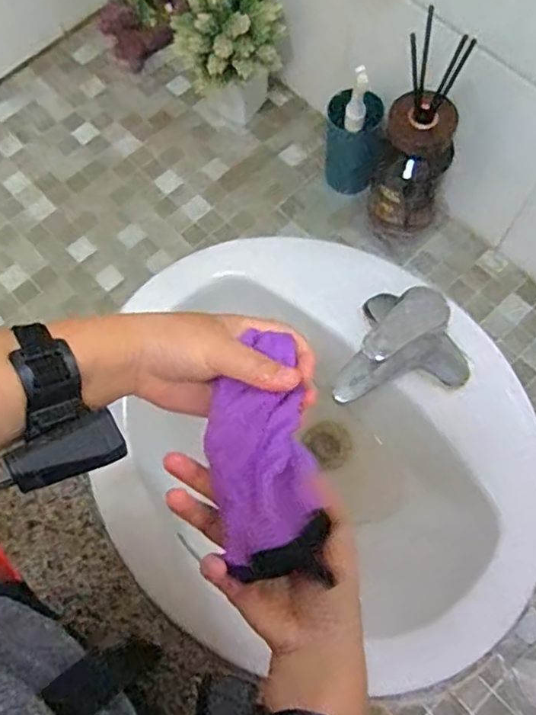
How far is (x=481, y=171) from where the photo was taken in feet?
2.055

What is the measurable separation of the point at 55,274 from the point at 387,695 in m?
0.549

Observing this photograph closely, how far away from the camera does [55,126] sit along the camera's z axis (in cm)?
76.4

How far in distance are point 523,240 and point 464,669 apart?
43.0 cm

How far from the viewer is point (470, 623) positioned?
0.537m

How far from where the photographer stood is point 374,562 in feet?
2.008

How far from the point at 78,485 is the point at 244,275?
28.4 cm

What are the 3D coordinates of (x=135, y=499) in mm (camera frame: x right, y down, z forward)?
(-133, 142, 597)

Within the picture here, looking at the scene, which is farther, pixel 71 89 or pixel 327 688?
pixel 71 89

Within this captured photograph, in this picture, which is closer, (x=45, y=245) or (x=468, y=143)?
(x=468, y=143)

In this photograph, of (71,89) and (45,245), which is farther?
(71,89)

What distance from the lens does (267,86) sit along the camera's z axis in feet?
2.493

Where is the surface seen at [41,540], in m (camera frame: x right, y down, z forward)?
(-0.220, 0.178, 0.581)

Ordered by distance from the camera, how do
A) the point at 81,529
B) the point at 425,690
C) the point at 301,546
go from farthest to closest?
1. the point at 81,529
2. the point at 425,690
3. the point at 301,546

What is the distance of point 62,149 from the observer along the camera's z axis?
2.472ft

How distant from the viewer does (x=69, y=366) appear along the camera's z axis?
0.385 meters

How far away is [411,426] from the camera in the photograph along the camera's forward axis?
0.677 m

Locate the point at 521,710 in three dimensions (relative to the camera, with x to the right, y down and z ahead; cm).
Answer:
(21.9, 30.5, 50.7)

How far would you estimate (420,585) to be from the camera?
1.843ft

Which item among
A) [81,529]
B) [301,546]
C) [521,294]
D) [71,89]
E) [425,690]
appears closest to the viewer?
[301,546]

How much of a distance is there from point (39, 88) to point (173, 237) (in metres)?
0.289

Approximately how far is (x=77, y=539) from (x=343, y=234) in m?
0.433

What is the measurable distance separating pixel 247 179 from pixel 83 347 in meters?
0.404
